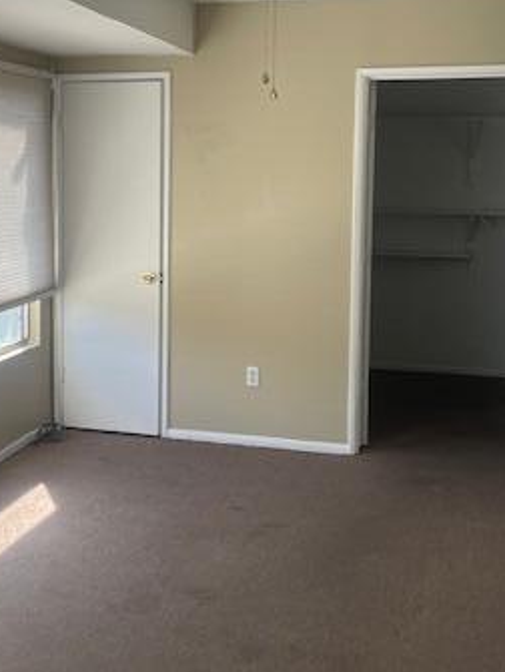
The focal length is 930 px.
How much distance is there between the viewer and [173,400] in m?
5.39

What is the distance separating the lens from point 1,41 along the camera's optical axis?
453 centimetres

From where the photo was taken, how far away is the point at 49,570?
12.0ft

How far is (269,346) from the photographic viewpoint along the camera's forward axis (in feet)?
17.1

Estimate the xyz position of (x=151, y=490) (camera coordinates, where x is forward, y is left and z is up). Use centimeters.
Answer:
(458, 50, -75)

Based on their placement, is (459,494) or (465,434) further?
(465,434)

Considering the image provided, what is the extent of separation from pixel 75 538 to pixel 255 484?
106 centimetres

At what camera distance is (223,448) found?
17.3 ft

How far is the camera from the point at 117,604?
3415mm

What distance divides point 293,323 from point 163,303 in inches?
29.8

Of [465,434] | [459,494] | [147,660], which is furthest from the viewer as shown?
[465,434]

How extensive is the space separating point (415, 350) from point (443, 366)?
24 cm

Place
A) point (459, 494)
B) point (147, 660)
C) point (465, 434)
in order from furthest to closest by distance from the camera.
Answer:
point (465, 434) > point (459, 494) > point (147, 660)

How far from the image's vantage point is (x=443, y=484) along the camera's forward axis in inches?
187

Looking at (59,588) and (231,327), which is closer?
(59,588)

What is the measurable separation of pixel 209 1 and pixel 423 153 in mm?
2628

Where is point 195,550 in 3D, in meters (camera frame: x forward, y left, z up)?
(3.90, 0.24, -0.88)

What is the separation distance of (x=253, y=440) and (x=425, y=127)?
117 inches

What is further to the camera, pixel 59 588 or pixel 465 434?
pixel 465 434

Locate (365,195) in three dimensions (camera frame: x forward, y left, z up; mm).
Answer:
(4988, -603, 752)

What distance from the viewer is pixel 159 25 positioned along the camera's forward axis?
172 inches

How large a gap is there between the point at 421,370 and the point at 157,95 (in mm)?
3238

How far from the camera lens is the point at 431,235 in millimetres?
7109
